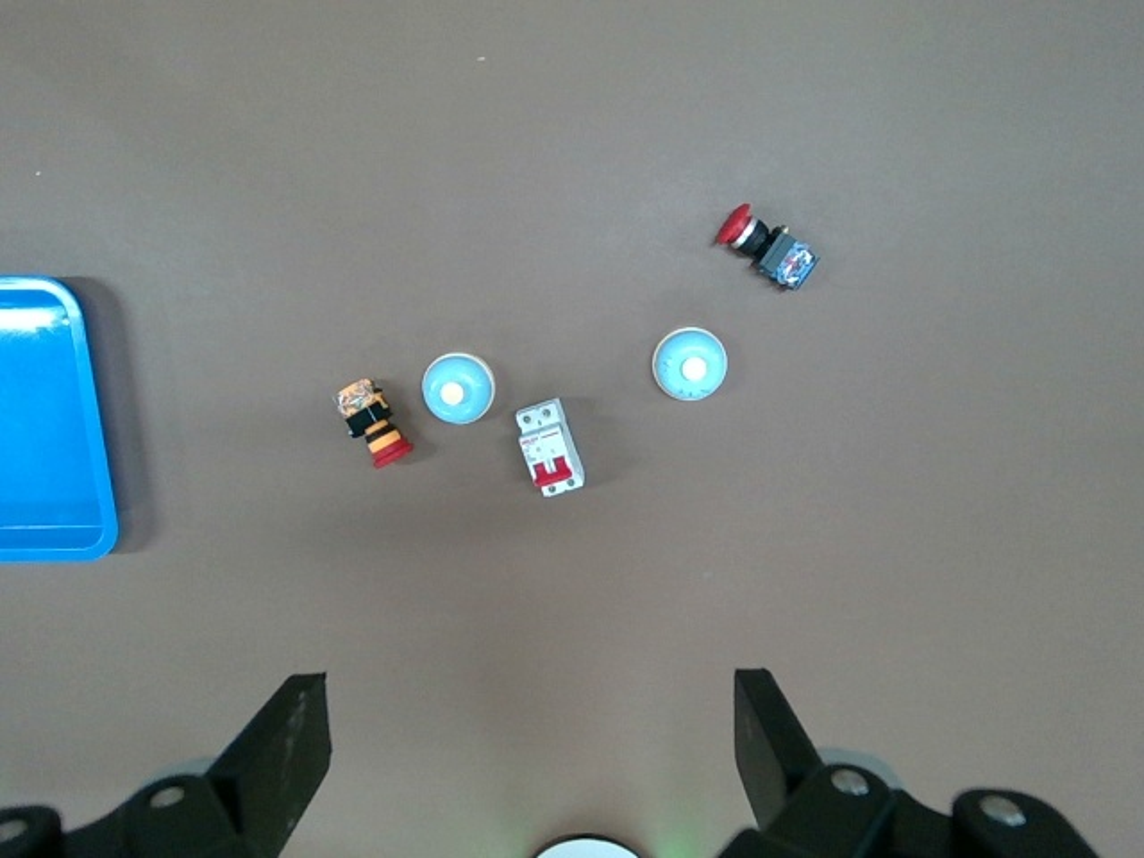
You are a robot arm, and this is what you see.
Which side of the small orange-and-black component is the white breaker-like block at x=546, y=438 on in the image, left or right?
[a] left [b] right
b

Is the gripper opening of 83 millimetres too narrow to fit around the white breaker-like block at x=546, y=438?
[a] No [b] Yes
a

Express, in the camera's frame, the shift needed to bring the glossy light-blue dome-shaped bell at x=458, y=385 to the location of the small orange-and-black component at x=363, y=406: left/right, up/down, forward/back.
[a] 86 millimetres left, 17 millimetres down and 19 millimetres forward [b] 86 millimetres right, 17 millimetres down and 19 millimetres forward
a

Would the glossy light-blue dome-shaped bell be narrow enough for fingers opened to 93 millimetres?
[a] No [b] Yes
b

